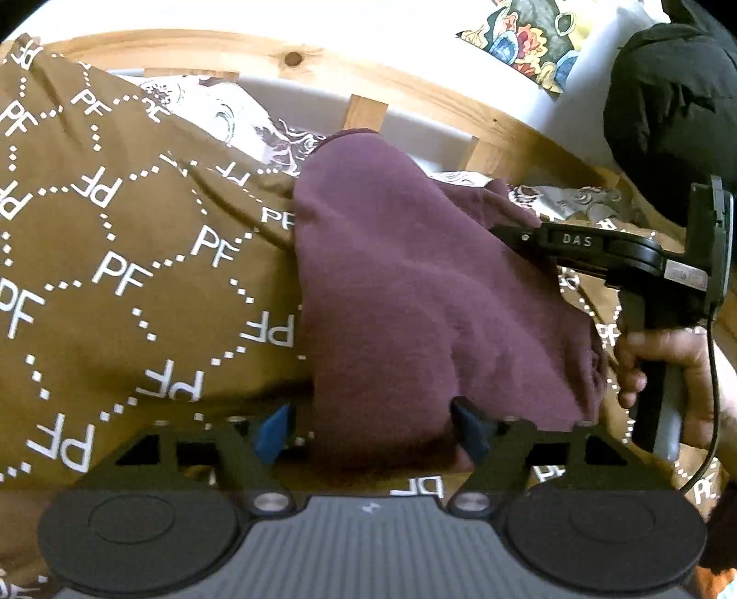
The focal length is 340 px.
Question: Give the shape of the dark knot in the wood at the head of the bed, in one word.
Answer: Round

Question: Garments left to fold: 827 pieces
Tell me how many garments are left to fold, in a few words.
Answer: 827 pieces

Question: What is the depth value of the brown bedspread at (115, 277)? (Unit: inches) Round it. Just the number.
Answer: 6

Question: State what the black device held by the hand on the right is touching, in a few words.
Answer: The maroon cloth

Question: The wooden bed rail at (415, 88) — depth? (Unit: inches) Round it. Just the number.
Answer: 14

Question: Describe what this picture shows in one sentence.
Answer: A maroon piece of cloth is held up over a bed with a brown patterned bedspread, with a hand-held black device on the right and a gripper's black parts along the bottom edge.

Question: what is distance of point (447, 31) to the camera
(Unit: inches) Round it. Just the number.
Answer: 14

